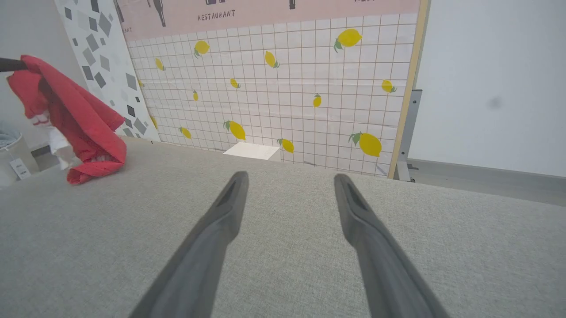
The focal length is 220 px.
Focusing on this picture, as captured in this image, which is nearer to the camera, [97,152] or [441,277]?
[441,277]

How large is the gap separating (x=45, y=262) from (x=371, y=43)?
84.0cm

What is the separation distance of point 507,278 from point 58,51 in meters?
2.12

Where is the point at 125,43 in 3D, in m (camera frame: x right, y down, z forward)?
(-0.788, -0.570, 1.053)

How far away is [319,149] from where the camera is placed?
907 mm

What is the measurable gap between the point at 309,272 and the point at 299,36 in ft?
2.46

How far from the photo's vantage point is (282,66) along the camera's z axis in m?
0.81

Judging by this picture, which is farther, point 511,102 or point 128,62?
point 128,62

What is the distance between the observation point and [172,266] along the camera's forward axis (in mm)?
63

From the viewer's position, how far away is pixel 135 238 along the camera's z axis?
249mm

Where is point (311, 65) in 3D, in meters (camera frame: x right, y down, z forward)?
(0.098, -0.328, 0.769)

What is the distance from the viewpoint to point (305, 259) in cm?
21.4

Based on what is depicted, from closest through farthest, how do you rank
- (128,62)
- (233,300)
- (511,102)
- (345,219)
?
(345,219) < (233,300) < (511,102) < (128,62)

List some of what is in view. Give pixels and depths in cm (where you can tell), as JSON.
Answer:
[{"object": "garment", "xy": [84, 119], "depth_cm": 35.7}, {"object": "lemon-print grid panel", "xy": [288, 88], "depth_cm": 84.3}, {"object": "white basket", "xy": [8, 152]}]

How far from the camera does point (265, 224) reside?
260 millimetres

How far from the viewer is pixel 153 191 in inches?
13.11

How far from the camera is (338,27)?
68.5 centimetres

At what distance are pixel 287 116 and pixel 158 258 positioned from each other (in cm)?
74.2
